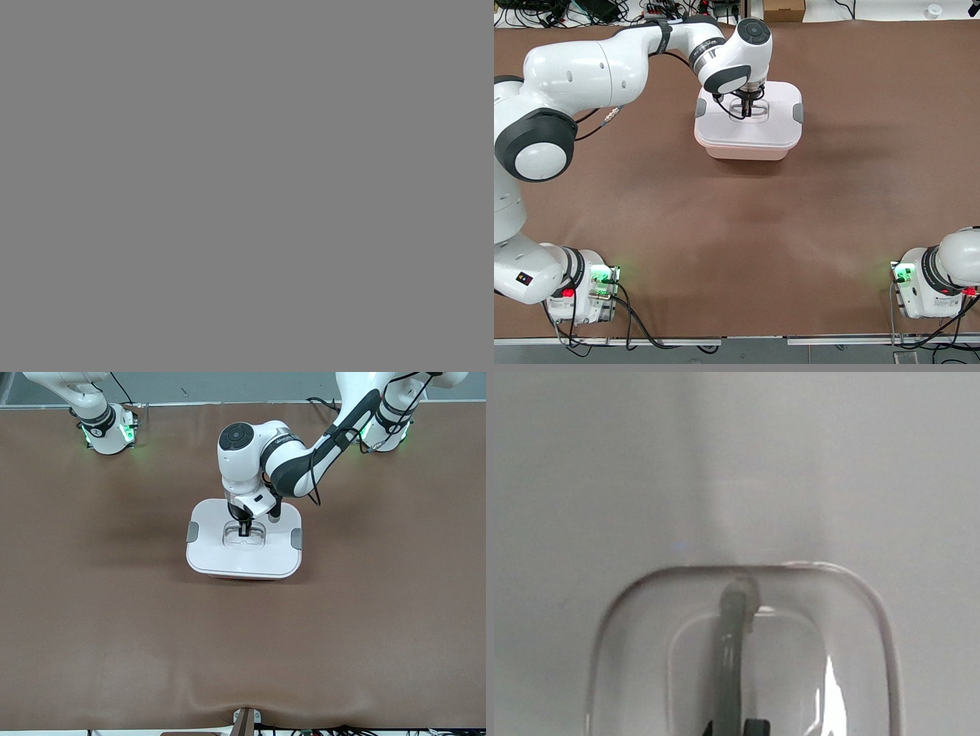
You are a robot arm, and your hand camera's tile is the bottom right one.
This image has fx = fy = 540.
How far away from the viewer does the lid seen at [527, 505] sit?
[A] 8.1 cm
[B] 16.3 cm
B

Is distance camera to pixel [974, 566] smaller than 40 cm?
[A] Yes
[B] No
A

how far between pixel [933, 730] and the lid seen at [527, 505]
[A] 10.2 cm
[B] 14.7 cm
B

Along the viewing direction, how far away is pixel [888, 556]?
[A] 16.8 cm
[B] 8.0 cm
A

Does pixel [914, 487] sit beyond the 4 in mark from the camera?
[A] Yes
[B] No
A

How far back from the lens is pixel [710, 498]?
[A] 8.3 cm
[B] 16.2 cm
B

